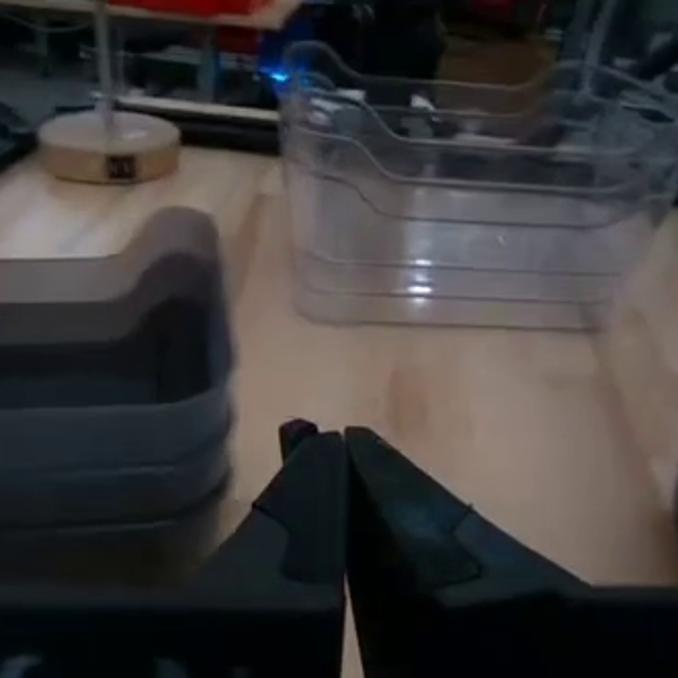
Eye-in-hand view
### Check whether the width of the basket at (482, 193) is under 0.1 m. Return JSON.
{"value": false}

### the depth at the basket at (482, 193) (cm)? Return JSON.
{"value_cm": 41.0}

